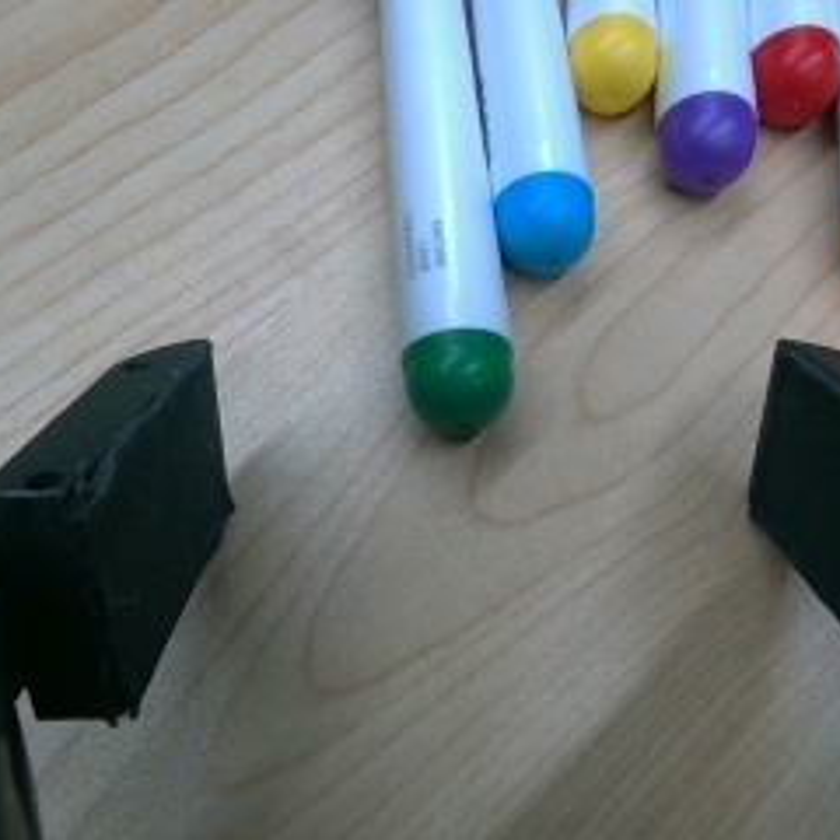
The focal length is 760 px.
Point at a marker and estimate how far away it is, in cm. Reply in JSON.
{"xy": [453, 285], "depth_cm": 10.0}
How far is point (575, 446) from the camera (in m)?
0.11
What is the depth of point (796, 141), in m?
0.13
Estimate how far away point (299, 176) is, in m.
0.13
